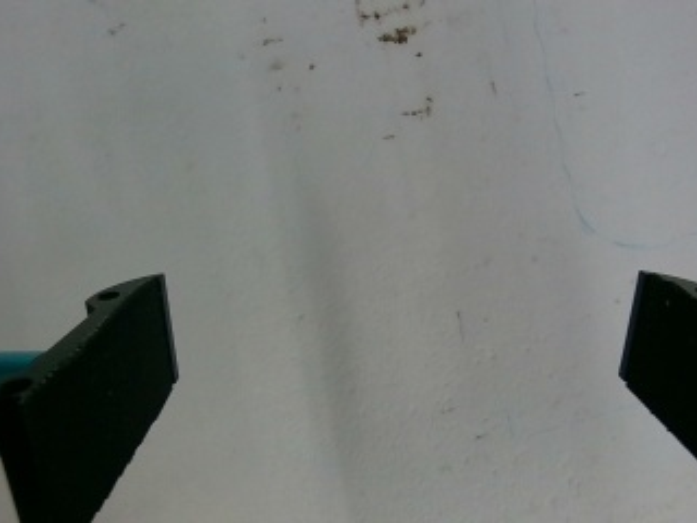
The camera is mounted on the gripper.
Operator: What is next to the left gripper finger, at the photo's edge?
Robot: A small teal object is next to the left gripper finger.
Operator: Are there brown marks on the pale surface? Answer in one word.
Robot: Yes
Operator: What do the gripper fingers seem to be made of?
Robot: They seem to be made of black plastic.
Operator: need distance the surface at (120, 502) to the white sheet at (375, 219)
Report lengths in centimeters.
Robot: The distance is about 17.0 cm.
